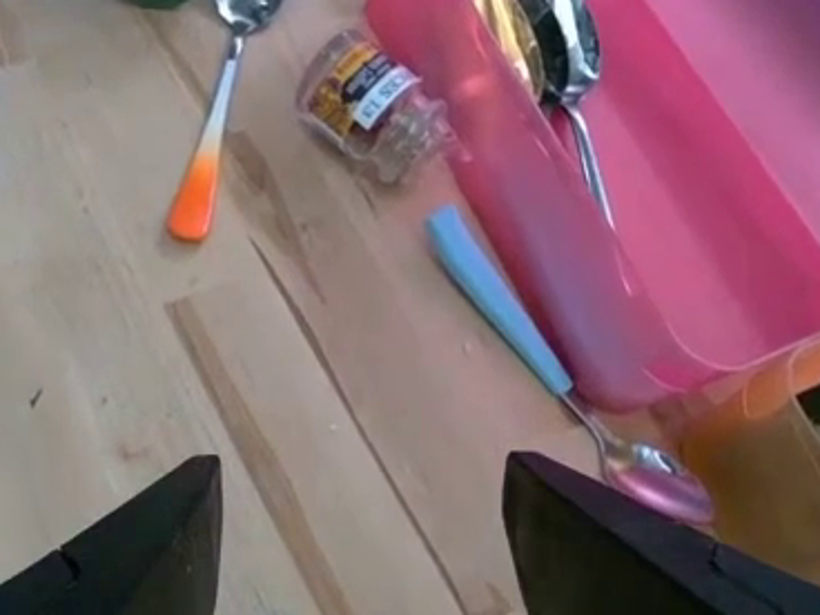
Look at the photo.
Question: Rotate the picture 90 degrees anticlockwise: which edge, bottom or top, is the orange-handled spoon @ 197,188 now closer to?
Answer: bottom

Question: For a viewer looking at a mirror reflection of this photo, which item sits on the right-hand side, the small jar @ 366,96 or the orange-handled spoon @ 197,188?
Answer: the orange-handled spoon

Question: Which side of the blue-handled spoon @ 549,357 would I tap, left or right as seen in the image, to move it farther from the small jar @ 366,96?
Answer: left

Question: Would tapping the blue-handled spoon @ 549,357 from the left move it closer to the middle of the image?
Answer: no

